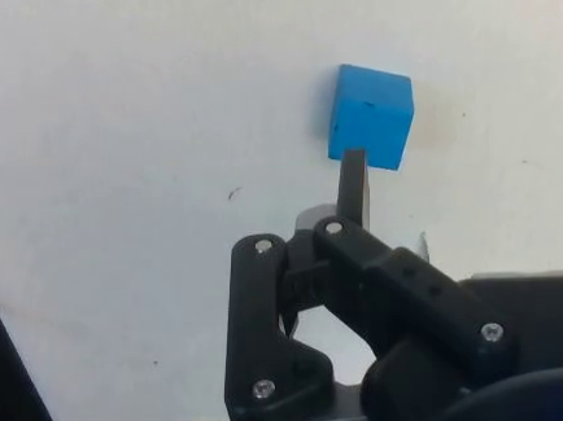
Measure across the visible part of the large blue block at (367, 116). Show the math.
Real size ≈ 5.1 cm
Opposite edges: (334, 110), (410, 125)
Apparent size = sqrt((410 - 334)^2 + (125 - 110)^2) = 77 px
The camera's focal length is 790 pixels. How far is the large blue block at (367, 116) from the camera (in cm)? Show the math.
Distance from the camera = focal length * real size / apparent size = 790 * 5.1 / 77 = 52.3 cm
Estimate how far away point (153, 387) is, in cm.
75.7
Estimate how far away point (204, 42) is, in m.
0.535
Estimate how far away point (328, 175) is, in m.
0.605
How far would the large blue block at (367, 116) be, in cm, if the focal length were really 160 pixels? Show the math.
Distance from the camera = focal length * real size / apparent size = 160 * 5.1 / 77 = 10.6 cm
